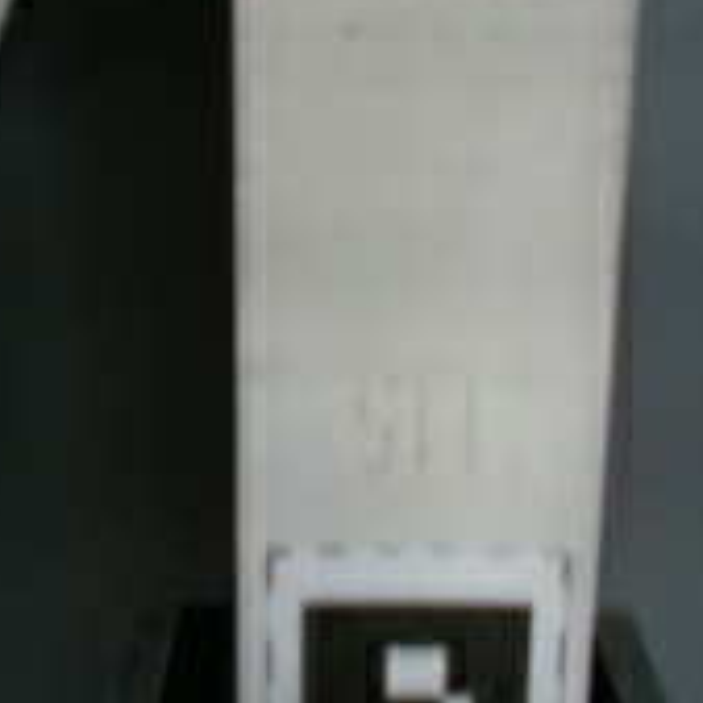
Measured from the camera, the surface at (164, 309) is 11.1 cm away.
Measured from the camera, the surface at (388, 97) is 6.0 cm away.
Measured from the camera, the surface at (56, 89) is 10.3 cm away.
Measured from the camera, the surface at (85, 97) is 10.4 cm away.
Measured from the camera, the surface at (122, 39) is 10.3 cm away.
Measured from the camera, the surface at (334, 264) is 6.2 cm away.
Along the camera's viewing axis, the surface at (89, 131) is 10.5 cm out.
